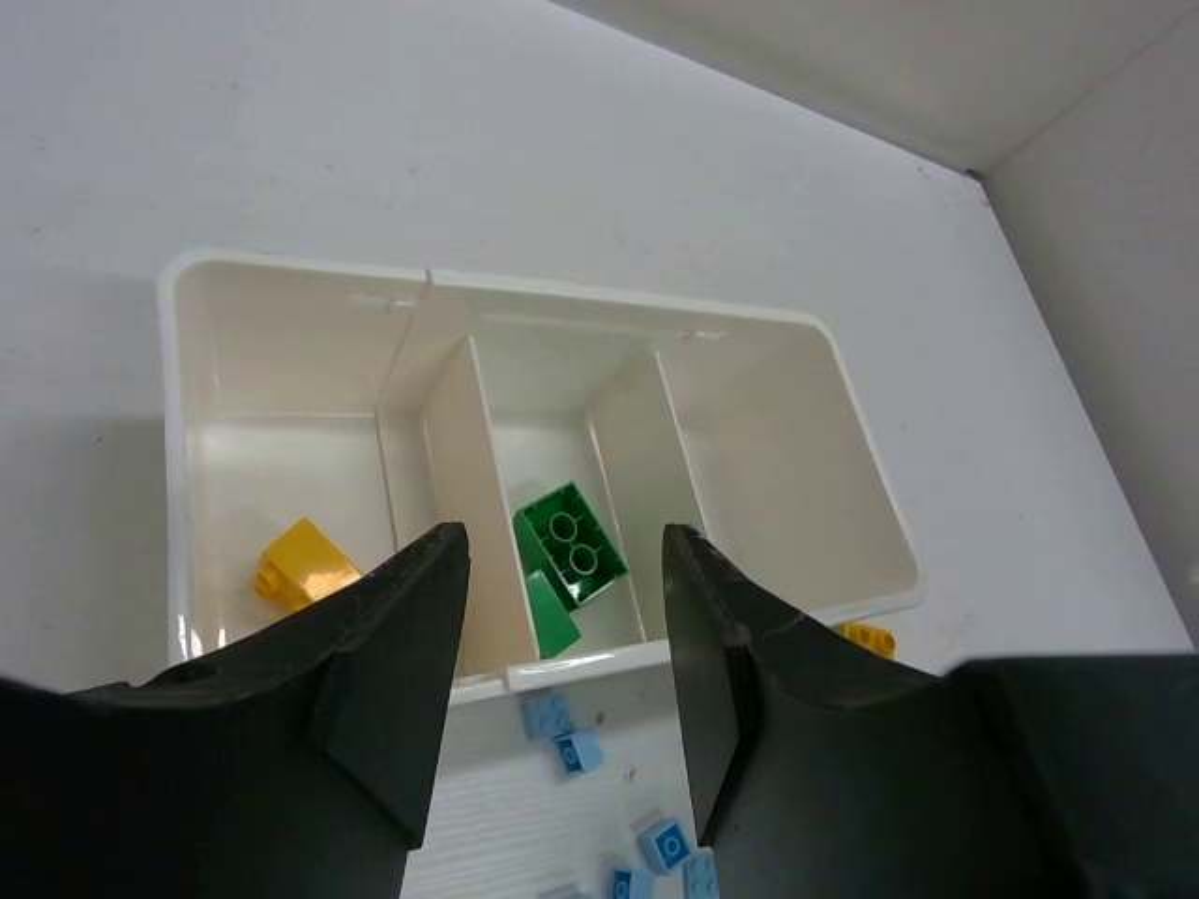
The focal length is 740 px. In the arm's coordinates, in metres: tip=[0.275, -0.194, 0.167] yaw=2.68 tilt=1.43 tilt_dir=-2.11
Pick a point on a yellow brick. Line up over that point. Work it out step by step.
Yellow brick: at (302, 566)
Going straight down, the gripper lands at: (384, 696)
Gap right in the picture ~ -0.042 m
Gap up in the picture ~ 0.032 m
Picture right, in the arm's axes = (cos(yaw), sin(yaw)) = (cos(2.68), sin(2.68)) = (-0.895, 0.445)
Picture up, in the arm's axes = (-sin(yaw), cos(yaw)) = (-0.445, -0.895)
Move = gap right * picture right + gap up * picture up = -0.042 * (-0.895, 0.445) + 0.032 * (-0.445, -0.895) = (0.023, -0.047) m
New position = tip + move = (0.275, -0.194) + (0.023, -0.047) = (0.298, -0.241) m
Distance to move = sqrt(0.023**2 + (-0.047)**2) = 0.052 m
Lined up before the move (within 0.02 m)? 0.052 >= 0.02, so no
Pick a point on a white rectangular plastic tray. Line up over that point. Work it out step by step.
White rectangular plastic tray: at (381, 403)
Going straight down, the gripper lands at: (384, 696)
Gap right in the picture ~ -0.023 m
Gap up in the picture ~ 0.115 m
Picture right, in the arm's axes = (cos(yaw), sin(yaw)) = (cos(2.68), sin(2.68)) = (-0.895, 0.445)
Picture up, in the arm's axes = (-sin(yaw), cos(yaw)) = (-0.445, -0.895)
Move = gap right * picture right + gap up * picture up = -0.023 * (-0.895, 0.445) + 0.115 * (-0.445, -0.895) = (-0.031, -0.113) m
New position = tip + move = (0.275, -0.194) + (-0.031, -0.113) = (0.244, -0.307) m
Distance to move = sqrt((-0.031)**2 + (-0.113)**2) = 0.117 m
Lined up before the move (within 0.02 m)? 0.117 >= 0.02, so no
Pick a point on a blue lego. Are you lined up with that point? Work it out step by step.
Blue lego: at (664, 841)
Going straight down, the gripper lands at: (384, 696)
Gap right in the picture ~ 0.120 m
Gap up in the picture ~ -0.048 m
Picture right, in the arm's axes = (cos(yaw), sin(yaw)) = (cos(2.68), sin(2.68)) = (-0.895, 0.445)
Picture up, in the arm's axes = (-sin(yaw), cos(yaw)) = (-0.445, -0.895)
Move = gap right * picture right + gap up * picture up = 0.120 * (-0.895, 0.445) + (-0.048) * (-0.445, -0.895) = (-0.086, 0.096) m
New position = tip + move = (0.275, -0.194) + (-0.086, 0.096) = (0.189, -0.098) m
Distance to move = sqrt((-0.086)**2 + 0.096**2) = 0.129 m
Lined up (within 0.02 m)? 0.129 >= 0.02, so no
